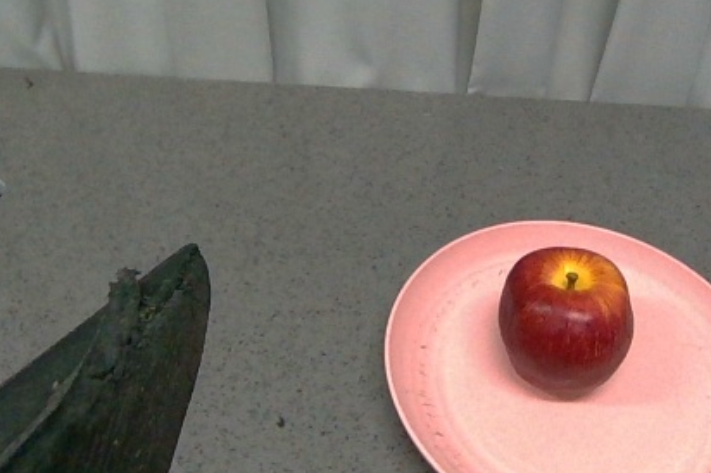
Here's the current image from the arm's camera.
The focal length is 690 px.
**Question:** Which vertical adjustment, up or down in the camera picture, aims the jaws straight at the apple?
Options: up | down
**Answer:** down

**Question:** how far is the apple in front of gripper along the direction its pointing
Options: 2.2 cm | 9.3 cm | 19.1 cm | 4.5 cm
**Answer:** 19.1 cm

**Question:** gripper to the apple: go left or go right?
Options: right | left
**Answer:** right

